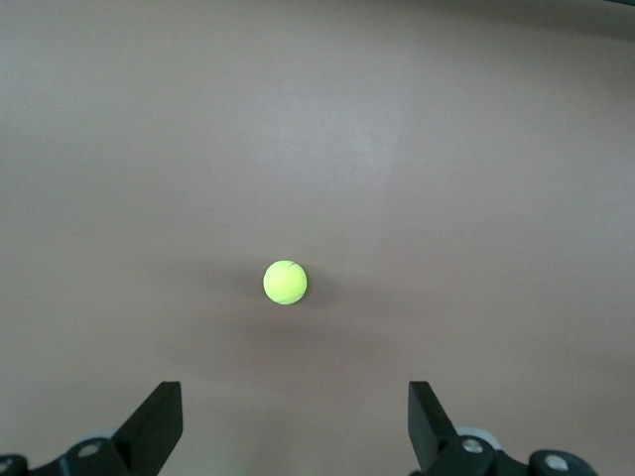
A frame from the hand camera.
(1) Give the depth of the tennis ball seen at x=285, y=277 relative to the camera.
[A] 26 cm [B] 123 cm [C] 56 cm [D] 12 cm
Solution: [C]
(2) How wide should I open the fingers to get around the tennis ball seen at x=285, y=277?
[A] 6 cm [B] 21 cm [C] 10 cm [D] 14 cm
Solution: [A]
